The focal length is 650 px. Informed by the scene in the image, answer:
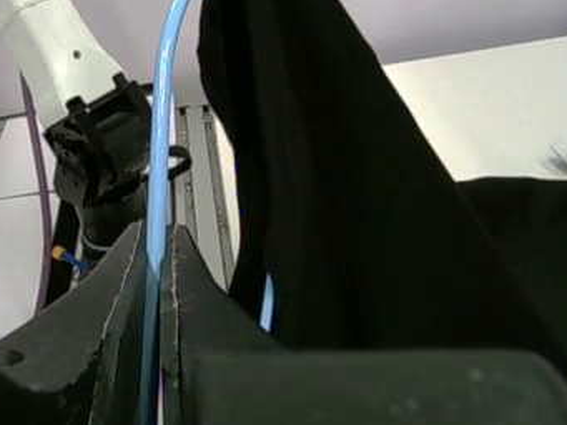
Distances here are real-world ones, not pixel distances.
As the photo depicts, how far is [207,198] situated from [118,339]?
566 millimetres

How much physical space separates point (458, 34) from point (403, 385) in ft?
2.908

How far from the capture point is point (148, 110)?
19.83 inches

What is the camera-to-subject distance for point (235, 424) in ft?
0.108

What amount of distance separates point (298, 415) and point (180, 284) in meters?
0.072

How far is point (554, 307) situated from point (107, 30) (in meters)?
0.578

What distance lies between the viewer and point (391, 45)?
857mm

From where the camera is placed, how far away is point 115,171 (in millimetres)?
488

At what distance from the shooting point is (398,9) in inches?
32.63

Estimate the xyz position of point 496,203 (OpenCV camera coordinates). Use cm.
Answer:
(16.7, -0.8, 54.8)

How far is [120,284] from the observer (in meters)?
0.102

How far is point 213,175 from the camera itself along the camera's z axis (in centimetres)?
67.4

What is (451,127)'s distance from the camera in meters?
0.698

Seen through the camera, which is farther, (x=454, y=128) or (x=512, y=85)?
(x=512, y=85)

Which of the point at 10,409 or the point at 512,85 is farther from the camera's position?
the point at 512,85

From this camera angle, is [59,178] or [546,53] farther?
[546,53]

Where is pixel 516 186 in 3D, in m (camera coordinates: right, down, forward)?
(0.186, -0.022, 0.558)

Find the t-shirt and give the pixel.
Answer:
(369, 224)
